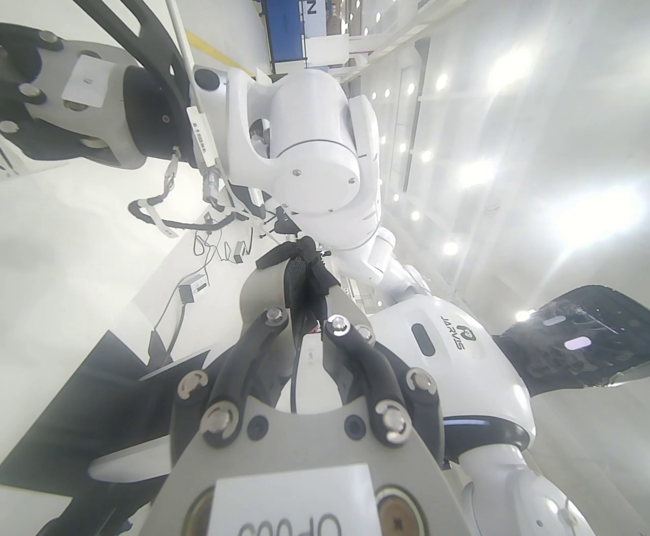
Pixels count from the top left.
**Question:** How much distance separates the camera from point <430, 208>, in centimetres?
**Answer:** 510

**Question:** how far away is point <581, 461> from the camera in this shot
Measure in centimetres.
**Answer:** 269

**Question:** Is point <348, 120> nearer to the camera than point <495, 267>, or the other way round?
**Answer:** point <348, 120>

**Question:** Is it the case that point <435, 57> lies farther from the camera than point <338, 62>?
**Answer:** Nope.

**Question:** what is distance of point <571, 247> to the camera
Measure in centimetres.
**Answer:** 283

